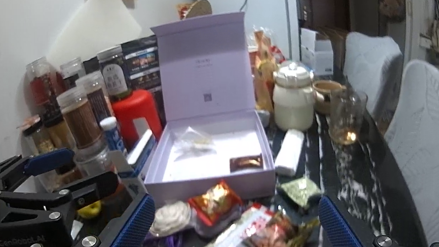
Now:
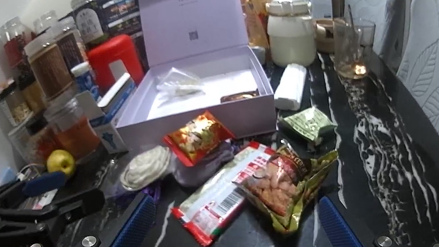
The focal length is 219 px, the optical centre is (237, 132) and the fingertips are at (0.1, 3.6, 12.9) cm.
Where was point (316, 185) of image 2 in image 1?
[301, 242]
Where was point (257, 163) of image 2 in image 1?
[258, 222]
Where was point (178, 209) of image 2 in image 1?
out of view
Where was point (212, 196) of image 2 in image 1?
[224, 245]
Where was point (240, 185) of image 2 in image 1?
[246, 239]
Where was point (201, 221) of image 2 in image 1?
out of view
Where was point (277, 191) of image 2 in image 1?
out of view
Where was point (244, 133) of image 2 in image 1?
[249, 195]
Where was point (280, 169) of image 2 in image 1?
[276, 232]
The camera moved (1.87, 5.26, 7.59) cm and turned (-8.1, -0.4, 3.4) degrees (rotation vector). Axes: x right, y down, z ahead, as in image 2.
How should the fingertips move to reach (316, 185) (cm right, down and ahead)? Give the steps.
Match in image 1: (301, 242)
Lens distortion: too large to triangulate
Depth by eye ≈ 19.6 cm
Right of the camera ≈ 7.6 cm
Down from the camera ≈ 5.1 cm
Offset = (right, down, depth) - fingertips = (7.6, 5.1, 19.6) - (0.1, 3.6, 12.9) = (7.5, 1.5, 6.7) cm
Would closing now pinch that exact spot? no
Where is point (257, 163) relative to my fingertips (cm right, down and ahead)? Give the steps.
Match in image 1: (258, 222)
Lens distortion: too large to triangulate
Depth by eye ≈ 24.9 cm
Right of the camera = (x - centre x) · depth / focal length = (257 - 237) · 24.9 / 219 = 2.3 cm
Down from the camera = (y - centre y) · depth / focal length = (163 - 132) · 24.9 / 219 = 3.5 cm
Offset = (right, down, depth) - fingertips = (2.3, 3.5, 24.9) - (0.1, 3.6, 12.9) = (2.2, -0.1, 12.0) cm
Would closing now pinch that exact spot? no
